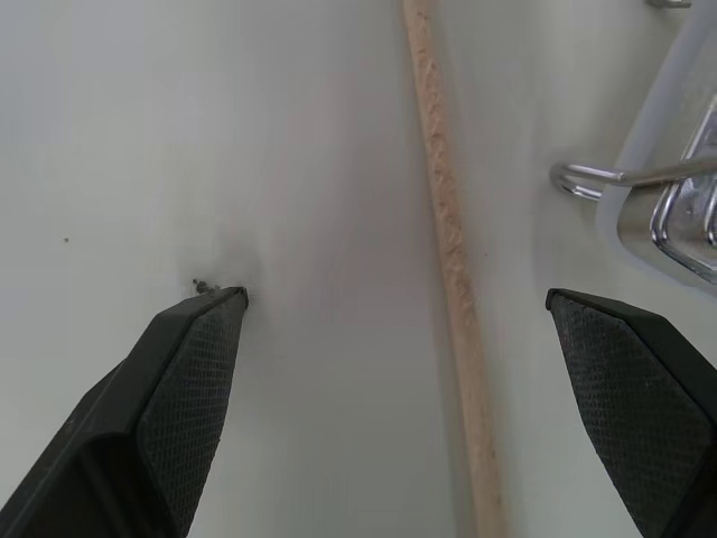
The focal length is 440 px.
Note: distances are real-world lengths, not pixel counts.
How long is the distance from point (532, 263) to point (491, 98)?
0.04 m

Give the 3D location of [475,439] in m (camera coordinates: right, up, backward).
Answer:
(0.028, -0.041, -0.107)

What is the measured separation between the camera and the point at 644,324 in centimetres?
7.2

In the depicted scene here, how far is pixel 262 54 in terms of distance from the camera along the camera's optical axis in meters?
0.10

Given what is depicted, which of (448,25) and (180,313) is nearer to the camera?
(180,313)

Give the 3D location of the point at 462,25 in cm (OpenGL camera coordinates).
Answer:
(2.6, 6.1, -11.0)

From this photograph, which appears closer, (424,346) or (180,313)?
(180,313)

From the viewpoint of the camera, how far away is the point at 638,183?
9.5 cm

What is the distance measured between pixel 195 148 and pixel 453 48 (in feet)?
0.22

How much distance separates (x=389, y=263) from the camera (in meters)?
0.11

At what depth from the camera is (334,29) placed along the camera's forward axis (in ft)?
0.35

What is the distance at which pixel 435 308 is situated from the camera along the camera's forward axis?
10.7 centimetres

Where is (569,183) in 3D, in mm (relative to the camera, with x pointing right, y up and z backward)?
(54, 22, -113)

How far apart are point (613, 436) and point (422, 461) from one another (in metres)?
0.04

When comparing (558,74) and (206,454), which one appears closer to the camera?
(206,454)

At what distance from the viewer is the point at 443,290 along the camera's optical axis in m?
0.11

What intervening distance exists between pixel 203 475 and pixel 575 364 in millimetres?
75

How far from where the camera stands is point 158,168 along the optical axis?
10.3 centimetres

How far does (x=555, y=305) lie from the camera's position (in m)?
0.10

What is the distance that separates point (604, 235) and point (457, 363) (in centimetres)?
4.6

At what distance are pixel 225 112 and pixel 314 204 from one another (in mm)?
30
